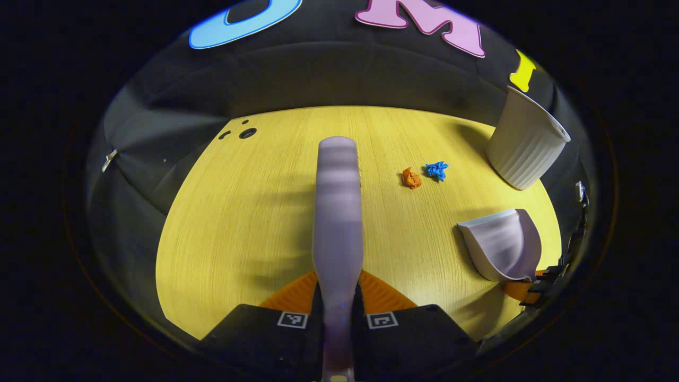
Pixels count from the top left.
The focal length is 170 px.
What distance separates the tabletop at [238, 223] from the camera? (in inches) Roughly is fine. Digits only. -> 9
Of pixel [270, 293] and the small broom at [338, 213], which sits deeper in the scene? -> pixel [270, 293]
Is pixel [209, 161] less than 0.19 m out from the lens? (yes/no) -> No
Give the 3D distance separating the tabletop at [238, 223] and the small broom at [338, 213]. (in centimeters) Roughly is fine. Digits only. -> 20
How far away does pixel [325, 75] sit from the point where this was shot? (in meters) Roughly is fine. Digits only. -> 0.34
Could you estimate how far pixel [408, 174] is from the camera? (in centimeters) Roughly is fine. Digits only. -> 27
